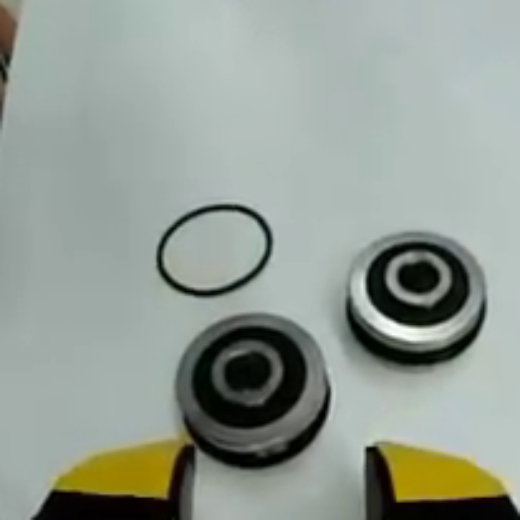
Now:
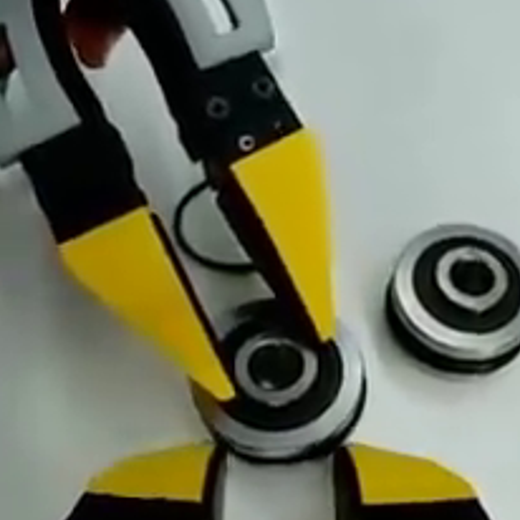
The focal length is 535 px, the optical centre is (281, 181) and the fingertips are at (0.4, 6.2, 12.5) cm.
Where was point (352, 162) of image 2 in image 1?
[312, 182]
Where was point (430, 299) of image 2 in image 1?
[382, 300]
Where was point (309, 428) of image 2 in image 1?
[279, 425]
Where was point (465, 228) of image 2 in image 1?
[413, 234]
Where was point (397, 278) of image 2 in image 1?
[353, 284]
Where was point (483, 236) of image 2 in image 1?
[429, 239]
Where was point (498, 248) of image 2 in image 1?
[443, 249]
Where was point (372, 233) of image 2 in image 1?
[331, 244]
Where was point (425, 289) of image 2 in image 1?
[377, 291]
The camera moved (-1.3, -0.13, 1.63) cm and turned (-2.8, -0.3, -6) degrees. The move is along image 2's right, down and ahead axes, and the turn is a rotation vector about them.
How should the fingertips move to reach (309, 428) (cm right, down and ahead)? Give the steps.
Match in image 1: (279, 425)
Lens distortion: too large to triangulate
Depth by eye: about 11.2 cm
Right of the camera: about 0.6 cm
Down from the camera: about 5.6 cm
Offset = (right, down, depth) - fingertips = (0.6, 5.6, 11.2) - (0.4, 6.2, 12.5) = (0.2, -0.6, -1.3) cm
Between the fingers? yes
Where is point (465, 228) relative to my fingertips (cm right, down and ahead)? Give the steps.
Match in image 1: (413, 234)
Lens distortion: too large to triangulate
Depth by eye: about 14.7 cm
Right of the camera: about 5.3 cm
Down from the camera: about 1.3 cm
Offset = (right, down, depth) - fingertips = (5.3, 1.3, 14.7) - (0.4, 6.2, 12.5) = (4.9, -4.9, 2.2) cm
Between the fingers? no
